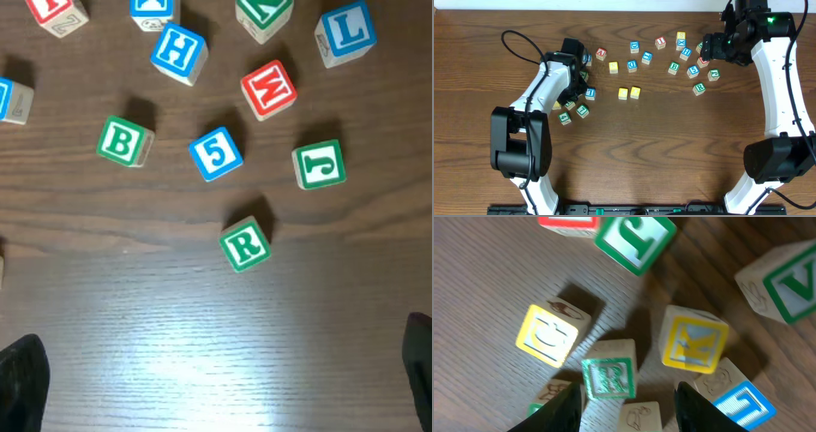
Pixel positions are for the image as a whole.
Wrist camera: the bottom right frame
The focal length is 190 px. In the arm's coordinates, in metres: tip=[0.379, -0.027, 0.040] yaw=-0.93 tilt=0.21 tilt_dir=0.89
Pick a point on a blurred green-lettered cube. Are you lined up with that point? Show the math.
Blurred green-lettered cube: pixel (609, 378)
Where the gripper would land: (626, 373)
Error right in the image ≈ -0.010 m
Error up in the image ≈ -0.004 m
Image right, in the arm's axes = (cos(yaw), sin(yaw)) = (cos(-0.93), sin(-0.93)) = (0.598, -0.802)
Image up, in the arm's axes = (-sin(yaw), cos(yaw)) = (0.802, 0.598)
Move = error right × image right + error up × image up = -0.010 × (0.598, -0.802) + (-0.004) × (0.802, 0.598) = (-0.009, 0.006) m
Goal = tip + move = (0.379, -0.027) + (-0.009, 0.006) = (0.370, -0.021) m
Length of the move = √((-0.009)² + 0.006²) = 0.011 m
Lined up (within 0.02 m)? 0.011 < 0.02, so yes
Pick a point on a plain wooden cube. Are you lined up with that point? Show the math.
Plain wooden cube: pixel (639, 417)
Where the gripper would land: (626, 373)
Error right in the image ≈ 0.009 m
Error up in the image ≈ -0.042 m
Image right, in the arm's axes = (cos(yaw), sin(yaw)) = (cos(-0.93), sin(-0.93)) = (0.598, -0.802)
Image up, in the arm's axes = (-sin(yaw), cos(yaw)) = (0.802, 0.598)
Move = error right × image right + error up × image up = 0.009 × (0.598, -0.802) + (-0.042) × (0.802, 0.598) = (-0.028, -0.032) m
Goal = tip + move = (0.379, -0.027) + (-0.028, -0.032) = (0.351, -0.059) m
Length of the move = √((-0.028)² + (-0.032)²) = 0.043 m
Lined up (within 0.02 m)? 0.043 ≥ 0.02, so no
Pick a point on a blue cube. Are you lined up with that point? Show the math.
Blue cube: pixel (744, 405)
Where the gripper would land: (626, 373)
Error right in the image ≈ 0.070 m
Error up in the image ≈ -0.016 m
Image right, in the arm's axes = (cos(yaw), sin(yaw)) = (cos(-0.93), sin(-0.93)) = (0.598, -0.802)
Image up, in the arm's axes = (-sin(yaw), cos(yaw)) = (0.802, 0.598)
Move = error right × image right + error up × image up = 0.070 × (0.598, -0.802) + (-0.016) × (0.802, 0.598) = (0.029, -0.066) m
Goal = tip + move = (0.379, -0.027) + (0.029, -0.066) = (0.408, -0.093) m
Length of the move = √(0.029² + (-0.066)²) = 0.072 m
Lined up (within 0.02 m)? 0.072 ≥ 0.02, so no
